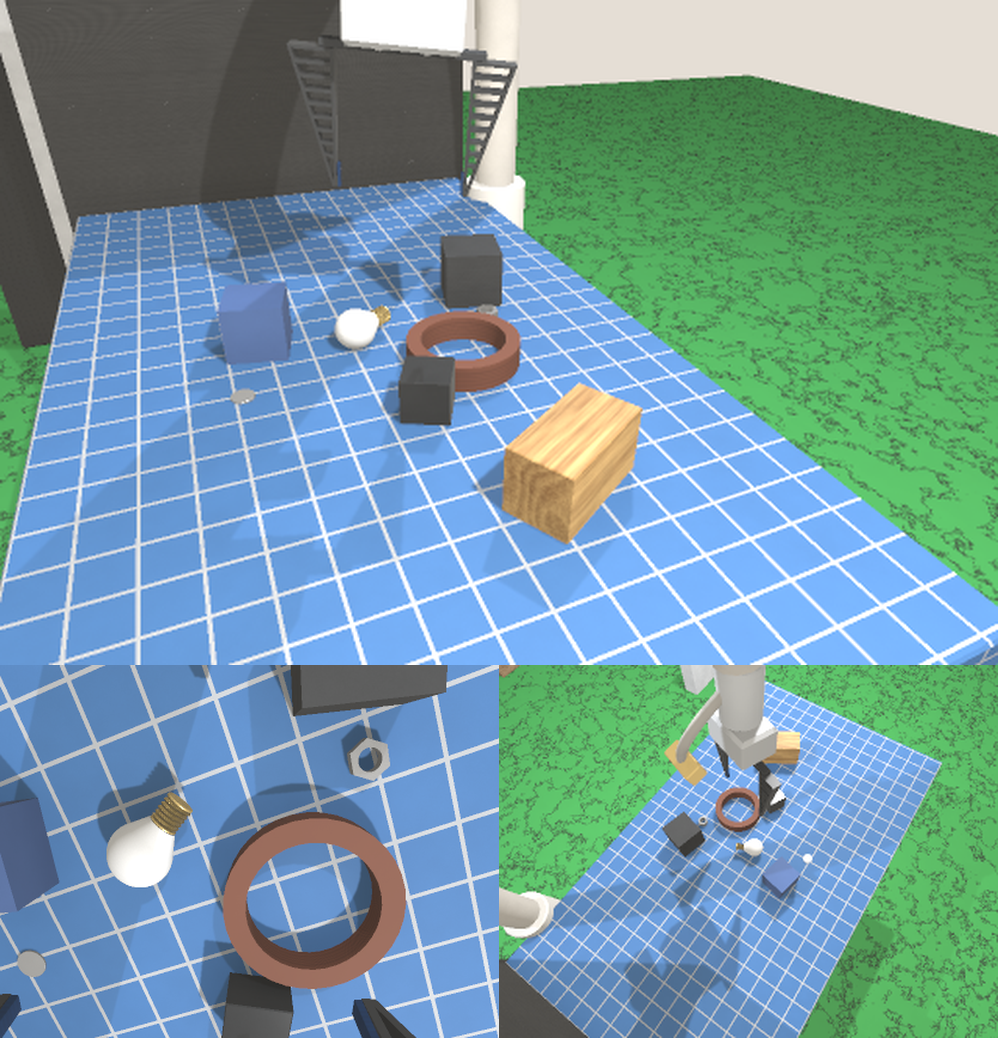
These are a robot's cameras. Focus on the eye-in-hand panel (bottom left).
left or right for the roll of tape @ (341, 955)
I'd say right.
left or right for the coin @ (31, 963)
I'd say left.
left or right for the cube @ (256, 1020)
I'd say right.
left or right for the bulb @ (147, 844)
I'd say left.
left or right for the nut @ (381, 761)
I'd say right.
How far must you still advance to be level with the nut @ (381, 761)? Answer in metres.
0.143 metres along the approach axis.
